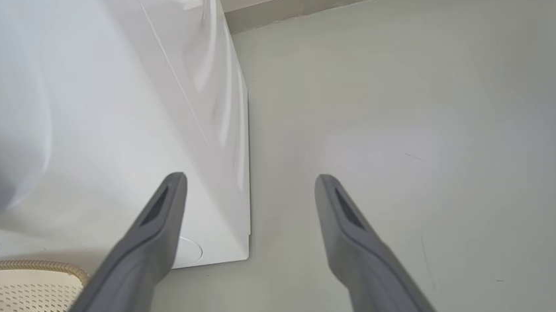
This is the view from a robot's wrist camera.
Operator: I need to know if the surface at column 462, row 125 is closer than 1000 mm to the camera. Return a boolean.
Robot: true
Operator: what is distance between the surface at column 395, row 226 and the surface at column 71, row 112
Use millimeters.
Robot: 408
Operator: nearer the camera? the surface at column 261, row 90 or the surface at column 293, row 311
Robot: surface at column 293, row 311
